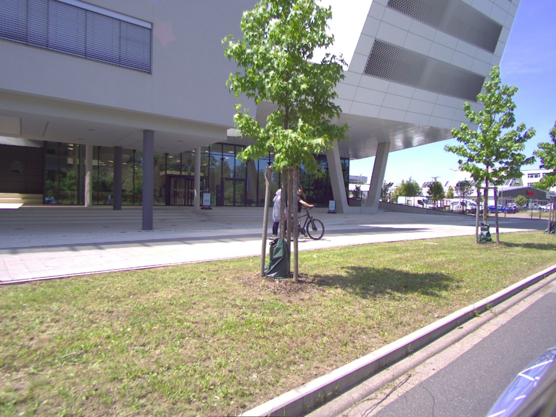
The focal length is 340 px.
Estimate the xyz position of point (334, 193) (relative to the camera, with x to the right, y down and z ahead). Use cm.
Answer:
(504, -131, 3142)

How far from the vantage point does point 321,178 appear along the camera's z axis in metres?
5.69

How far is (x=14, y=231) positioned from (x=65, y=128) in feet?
15.0

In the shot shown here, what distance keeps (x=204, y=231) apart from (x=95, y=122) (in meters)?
5.98

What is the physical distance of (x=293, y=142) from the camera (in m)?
4.83

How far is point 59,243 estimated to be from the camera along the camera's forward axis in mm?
8996

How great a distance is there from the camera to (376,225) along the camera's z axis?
20.7 m

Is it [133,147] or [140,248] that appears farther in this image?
[133,147]

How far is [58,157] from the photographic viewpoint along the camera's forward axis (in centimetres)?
2938

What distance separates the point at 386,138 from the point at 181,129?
76.6 ft

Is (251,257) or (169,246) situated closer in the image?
(251,257)

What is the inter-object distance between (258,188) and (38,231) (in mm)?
23131

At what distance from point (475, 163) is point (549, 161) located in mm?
7863

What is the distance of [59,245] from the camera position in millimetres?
8537

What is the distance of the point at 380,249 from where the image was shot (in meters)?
9.64

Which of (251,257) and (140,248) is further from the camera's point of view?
(140,248)

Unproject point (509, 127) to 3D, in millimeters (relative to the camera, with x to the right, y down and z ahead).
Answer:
(7466, -2532, 11732)

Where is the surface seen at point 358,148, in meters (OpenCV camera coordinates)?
(8.47, -6.09, 37.37)

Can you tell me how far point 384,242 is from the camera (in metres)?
11.9

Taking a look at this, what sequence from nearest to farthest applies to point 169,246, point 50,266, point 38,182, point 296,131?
point 296,131 → point 50,266 → point 169,246 → point 38,182

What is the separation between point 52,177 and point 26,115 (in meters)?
14.3

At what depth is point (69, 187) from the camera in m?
24.9

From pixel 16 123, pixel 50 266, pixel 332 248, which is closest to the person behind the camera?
pixel 50 266
